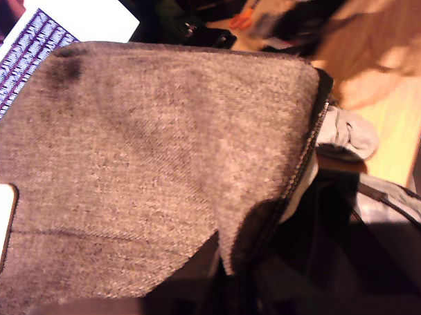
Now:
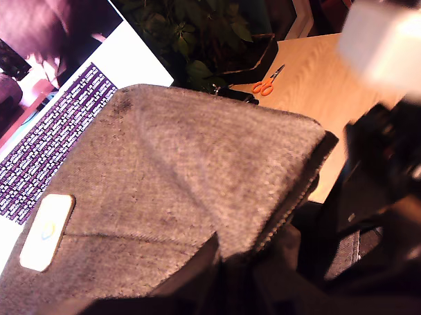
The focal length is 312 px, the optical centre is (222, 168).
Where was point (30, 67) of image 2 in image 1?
out of view
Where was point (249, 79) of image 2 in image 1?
[226, 13]
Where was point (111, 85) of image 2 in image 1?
[66, 32]
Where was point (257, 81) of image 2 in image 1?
[235, 14]
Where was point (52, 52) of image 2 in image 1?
out of view
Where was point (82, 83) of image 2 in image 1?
[30, 32]
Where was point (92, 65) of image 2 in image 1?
[39, 11]
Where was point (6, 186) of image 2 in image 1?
out of view
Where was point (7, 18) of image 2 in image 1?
out of view
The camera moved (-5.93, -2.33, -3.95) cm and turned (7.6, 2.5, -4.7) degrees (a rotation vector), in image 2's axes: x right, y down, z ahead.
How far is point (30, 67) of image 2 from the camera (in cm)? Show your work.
Match in image 1: out of view, so can't triangulate
Estimated depth ≈ 45.9 cm
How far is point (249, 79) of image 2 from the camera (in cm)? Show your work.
Match in image 1: (226, 13)
Lens distortion: small
Without the rotation = (226, 13) rotated by (-7.6, -2.5, 4.7) degrees = (223, 62)
Parallax in x = 223 - 249 = -26 px
Pixels from centre = 223 - 222 = 1 px
Depth = (focal length · move right - pixels from centre · move ahead) / parallax = (312 · (-5.93) - 1 · (-3.95)) / (-26) = (-1850.16 - (-3.95)) / (-26) = -1846.21 / (-26) = 71.0 cm
